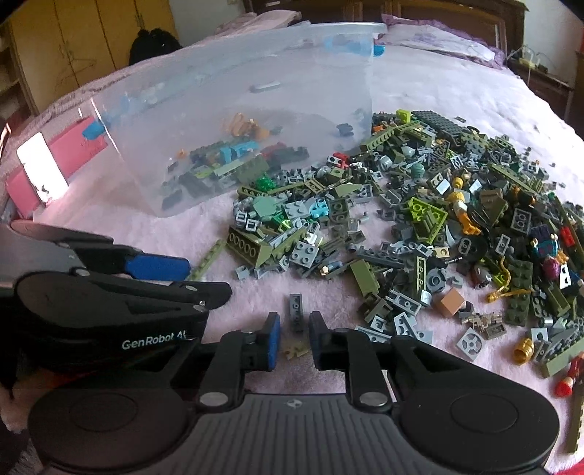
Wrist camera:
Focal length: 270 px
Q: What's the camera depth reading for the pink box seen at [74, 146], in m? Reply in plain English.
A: I'd say 0.437 metres.
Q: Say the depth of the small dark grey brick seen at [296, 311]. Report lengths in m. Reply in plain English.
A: Close to 0.166 metres.
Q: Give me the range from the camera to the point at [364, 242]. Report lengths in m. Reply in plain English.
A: The camera is 0.194 metres from the point at [364, 242].
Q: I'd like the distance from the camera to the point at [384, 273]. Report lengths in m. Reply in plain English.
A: I'd estimate 0.168 metres.
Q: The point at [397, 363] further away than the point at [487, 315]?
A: No.
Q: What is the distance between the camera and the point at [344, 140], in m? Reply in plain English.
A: The camera is 0.256 metres from the point at [344, 140].
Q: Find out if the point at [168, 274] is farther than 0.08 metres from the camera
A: Yes.
